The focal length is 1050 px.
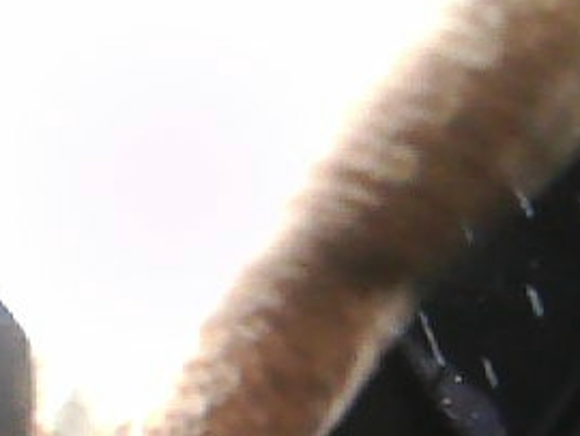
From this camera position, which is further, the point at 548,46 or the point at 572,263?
the point at 572,263

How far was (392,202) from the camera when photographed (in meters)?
0.081

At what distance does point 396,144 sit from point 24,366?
0.159 feet

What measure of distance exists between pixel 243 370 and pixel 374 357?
12mm

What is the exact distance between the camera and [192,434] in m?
0.085

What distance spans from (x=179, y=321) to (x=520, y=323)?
0.062 metres

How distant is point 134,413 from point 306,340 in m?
0.016

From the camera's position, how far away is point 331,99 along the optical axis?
0.198m

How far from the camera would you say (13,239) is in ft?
1.452

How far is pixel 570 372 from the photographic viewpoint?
13.4 cm

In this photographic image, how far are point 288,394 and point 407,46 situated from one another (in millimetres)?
29

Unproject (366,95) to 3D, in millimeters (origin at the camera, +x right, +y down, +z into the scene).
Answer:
(6, -9, 82)

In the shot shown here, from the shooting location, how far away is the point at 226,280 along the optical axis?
88mm

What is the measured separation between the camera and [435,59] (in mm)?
80

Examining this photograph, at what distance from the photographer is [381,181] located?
81mm

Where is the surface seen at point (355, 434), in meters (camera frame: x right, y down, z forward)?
(0.006, 0.020, 0.099)

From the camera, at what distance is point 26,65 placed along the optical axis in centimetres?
42.8

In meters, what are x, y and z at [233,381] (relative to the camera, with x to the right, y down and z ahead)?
(-0.005, 0.013, 0.085)
